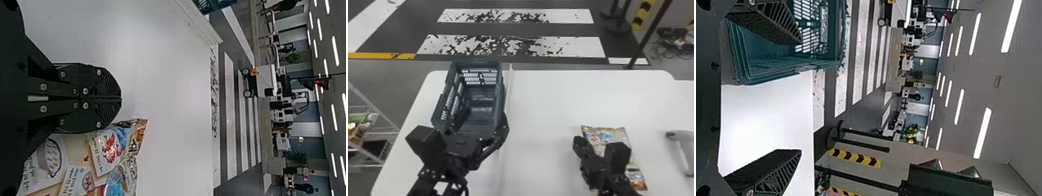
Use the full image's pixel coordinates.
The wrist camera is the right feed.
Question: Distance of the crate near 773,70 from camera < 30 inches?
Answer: yes

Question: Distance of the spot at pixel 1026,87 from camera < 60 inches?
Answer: no

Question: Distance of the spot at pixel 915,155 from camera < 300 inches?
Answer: yes

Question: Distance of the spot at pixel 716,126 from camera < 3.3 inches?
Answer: no

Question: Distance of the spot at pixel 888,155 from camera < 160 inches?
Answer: yes

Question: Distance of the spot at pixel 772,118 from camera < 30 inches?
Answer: yes

